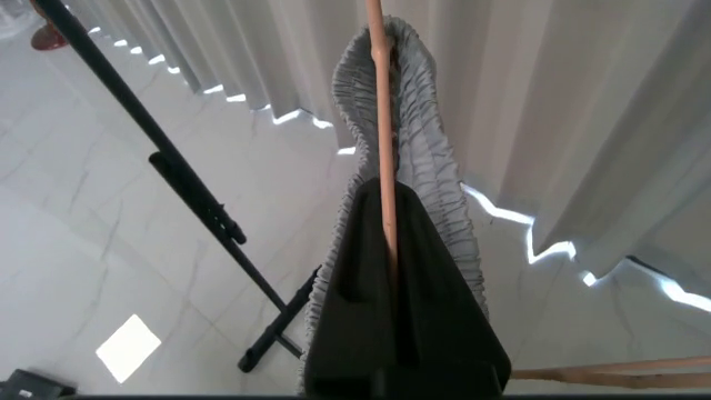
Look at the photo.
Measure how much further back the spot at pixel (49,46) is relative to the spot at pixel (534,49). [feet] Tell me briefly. 5.0 ft, approximately.
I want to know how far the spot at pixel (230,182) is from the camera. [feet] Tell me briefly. Roughly 5.0 ft from the viewpoint.
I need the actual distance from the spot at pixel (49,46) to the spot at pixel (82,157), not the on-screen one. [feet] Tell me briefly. About 4.1 ft apart.
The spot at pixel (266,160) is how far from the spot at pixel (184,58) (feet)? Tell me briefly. About 2.4 ft, straight-line.
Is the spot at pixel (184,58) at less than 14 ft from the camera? yes
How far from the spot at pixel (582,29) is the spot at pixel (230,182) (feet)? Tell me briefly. Roughly 4.3 ft.
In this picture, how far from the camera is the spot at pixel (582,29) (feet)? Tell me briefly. Close to 2.2 ft.
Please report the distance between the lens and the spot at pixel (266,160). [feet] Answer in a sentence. It's about 5.1 ft away.
